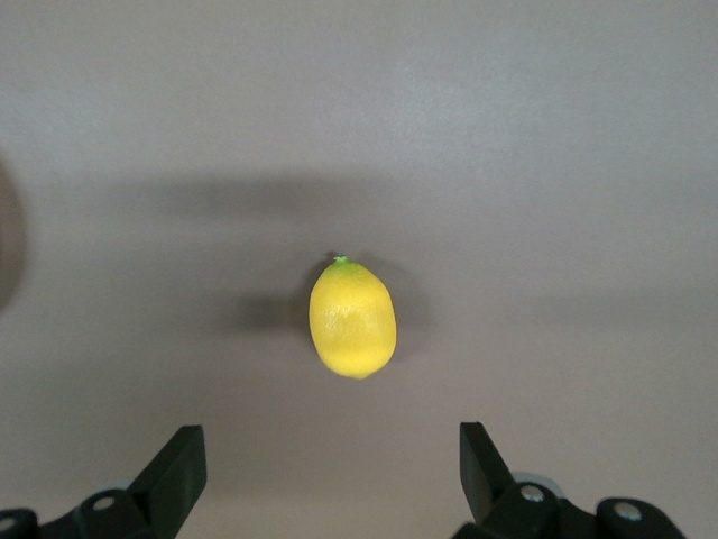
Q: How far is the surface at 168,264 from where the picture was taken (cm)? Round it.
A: 36
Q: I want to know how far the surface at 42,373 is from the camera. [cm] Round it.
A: 39
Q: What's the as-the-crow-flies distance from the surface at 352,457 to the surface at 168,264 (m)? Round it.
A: 0.24
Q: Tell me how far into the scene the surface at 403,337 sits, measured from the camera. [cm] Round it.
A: 37
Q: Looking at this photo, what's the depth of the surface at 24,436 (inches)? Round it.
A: 16
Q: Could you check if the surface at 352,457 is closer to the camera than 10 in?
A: No.
